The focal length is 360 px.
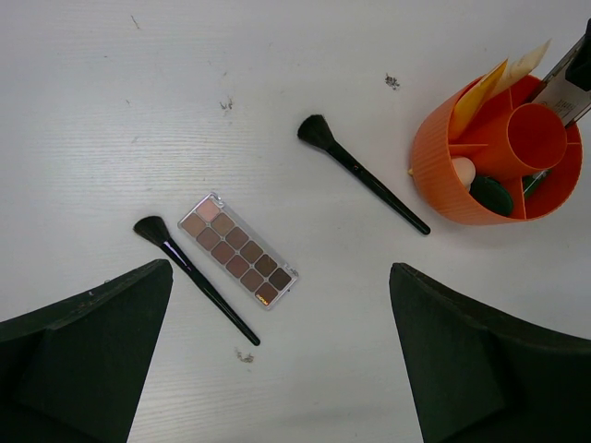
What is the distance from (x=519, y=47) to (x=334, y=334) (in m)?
0.433

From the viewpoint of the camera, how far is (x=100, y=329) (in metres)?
0.096

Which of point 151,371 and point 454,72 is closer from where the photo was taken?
point 151,371

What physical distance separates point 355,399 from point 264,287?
0.514 ft

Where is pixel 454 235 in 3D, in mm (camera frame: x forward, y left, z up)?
(423, -191, -10)

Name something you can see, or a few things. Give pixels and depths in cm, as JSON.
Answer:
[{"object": "table", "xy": [93, 92], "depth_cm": 37.2}, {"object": "orange holder", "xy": [443, 185], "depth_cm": 34.8}]

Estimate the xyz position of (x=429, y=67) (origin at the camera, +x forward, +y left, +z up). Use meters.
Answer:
(0.437, -0.168, 0.194)

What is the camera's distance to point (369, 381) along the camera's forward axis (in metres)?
0.392

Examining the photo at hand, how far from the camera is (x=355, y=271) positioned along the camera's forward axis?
0.400m

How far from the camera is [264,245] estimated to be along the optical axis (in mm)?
385

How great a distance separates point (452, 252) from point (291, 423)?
261 millimetres

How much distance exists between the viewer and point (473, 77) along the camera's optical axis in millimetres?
446

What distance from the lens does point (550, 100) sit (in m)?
0.341

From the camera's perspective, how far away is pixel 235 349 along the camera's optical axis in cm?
37.3

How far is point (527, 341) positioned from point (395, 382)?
36.7 cm

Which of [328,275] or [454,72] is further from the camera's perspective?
[454,72]

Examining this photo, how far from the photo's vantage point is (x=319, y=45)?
416 millimetres

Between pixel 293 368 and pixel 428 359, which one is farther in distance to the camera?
pixel 293 368
